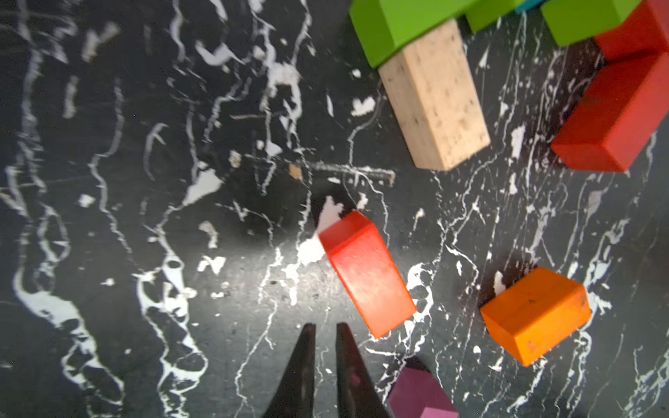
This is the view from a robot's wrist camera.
- How far does the hand need to go straight ahead to be even with the green brick at pixel 577,19? Answer in a sentence.
- Depth-wise, along the approach, the green brick at pixel 577,19 lies in front of the fingers by 4.0 inches.
- Still short of the orange brick at pixel 540,311 after the jaws advance 4 inches straight ahead? Yes or no?
- no
- On which side, left or right, of the fingers is the green brick at pixel 577,19? Answer in a sentence.
- Aligning the TCP with the green brick at pixel 577,19 requires a shift to the right.
- distance left right from fingers to the orange brick at pixel 540,311? Answer in a sentence.
- I need to move sideways to line up with the orange brick at pixel 540,311, and the move is 5.6 inches to the right.
